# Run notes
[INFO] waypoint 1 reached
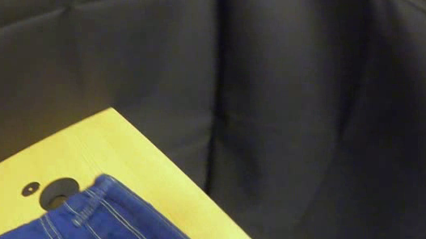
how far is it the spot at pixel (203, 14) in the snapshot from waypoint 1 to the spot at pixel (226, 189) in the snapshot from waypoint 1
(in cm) 52.1 cm
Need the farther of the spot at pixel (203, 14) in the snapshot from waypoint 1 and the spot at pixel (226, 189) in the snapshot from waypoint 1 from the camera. the spot at pixel (226, 189) in the snapshot from waypoint 1
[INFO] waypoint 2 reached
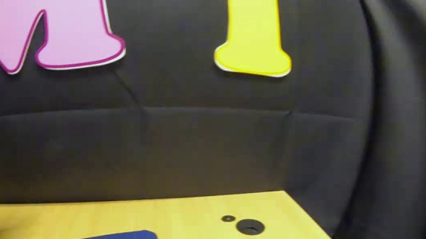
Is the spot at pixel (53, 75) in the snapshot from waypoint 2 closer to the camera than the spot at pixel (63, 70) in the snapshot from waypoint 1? no
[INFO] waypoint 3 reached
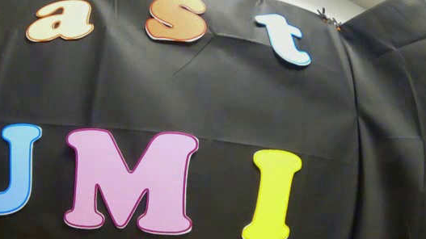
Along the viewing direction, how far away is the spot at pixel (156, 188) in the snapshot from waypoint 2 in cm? 50.6 cm
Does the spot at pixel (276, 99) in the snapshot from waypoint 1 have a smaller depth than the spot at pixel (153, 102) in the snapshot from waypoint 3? yes
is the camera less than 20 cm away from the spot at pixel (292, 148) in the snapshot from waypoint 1 no
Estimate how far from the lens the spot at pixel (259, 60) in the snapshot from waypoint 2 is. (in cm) 47.8 cm
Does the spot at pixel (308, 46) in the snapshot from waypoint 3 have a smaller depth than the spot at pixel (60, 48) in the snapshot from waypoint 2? no
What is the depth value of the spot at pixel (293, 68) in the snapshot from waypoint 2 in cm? 50.1 cm
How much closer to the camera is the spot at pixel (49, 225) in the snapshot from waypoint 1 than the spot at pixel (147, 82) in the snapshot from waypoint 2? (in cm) 24.0 cm
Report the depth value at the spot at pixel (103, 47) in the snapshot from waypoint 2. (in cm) 39.7 cm
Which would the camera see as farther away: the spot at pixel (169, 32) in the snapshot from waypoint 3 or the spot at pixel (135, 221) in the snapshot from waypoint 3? the spot at pixel (169, 32) in the snapshot from waypoint 3
